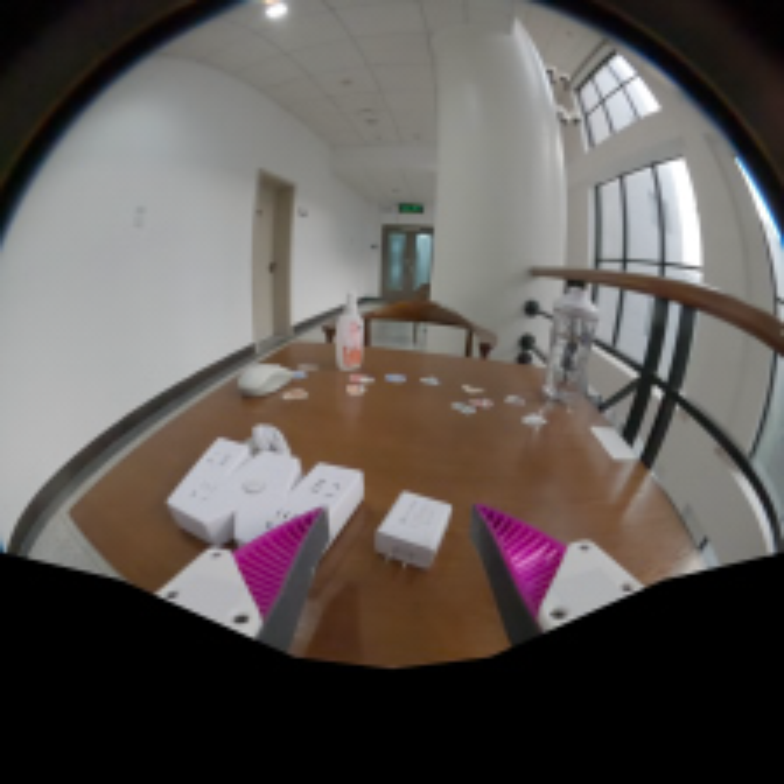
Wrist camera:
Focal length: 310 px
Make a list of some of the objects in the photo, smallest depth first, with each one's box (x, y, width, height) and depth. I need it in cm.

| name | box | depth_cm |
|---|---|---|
| white power strip | [539, 539, 105, 91] | 6.6 |
| white power strip | [158, 550, 104, 87] | 6.8 |
| white power adapter | [374, 490, 78, 77] | 20.2 |
| white power strip | [234, 462, 130, 84] | 23.2 |
| white paper card | [592, 427, 45, 35] | 38.3 |
| clear plastic bottle | [542, 287, 56, 115] | 43.3 |
| white computer mouse | [238, 364, 56, 32] | 45.4 |
| clear plastic bottle | [336, 290, 28, 81] | 55.4 |
| brown wooden chair | [322, 301, 175, 59] | 125.3 |

